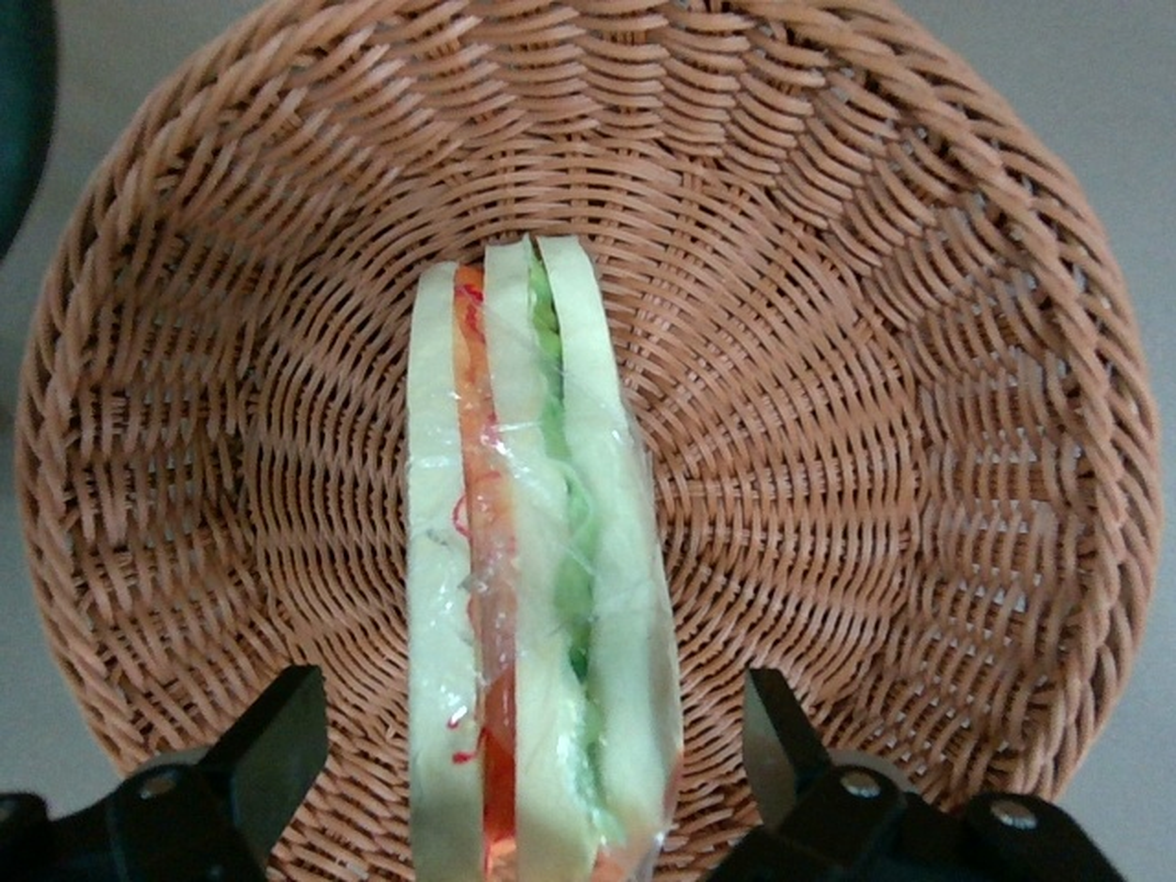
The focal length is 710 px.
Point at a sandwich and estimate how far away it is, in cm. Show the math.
Pixel: (533, 607)
Edges: (408, 561), (661, 558)
Apparent size = sqrt((661 - 408)**2 + (561 - 558)**2) = 253 px
Actual size ~ 5.0 cm
Distance from the camera = focal length * actual size / apparent size = 710 * 5.0 / 253 = 14.0 cm
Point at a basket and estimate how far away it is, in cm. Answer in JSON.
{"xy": [882, 460], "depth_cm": 21.1}
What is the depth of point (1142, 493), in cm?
16.7
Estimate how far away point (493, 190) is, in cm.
20.7
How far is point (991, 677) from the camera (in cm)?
19.4
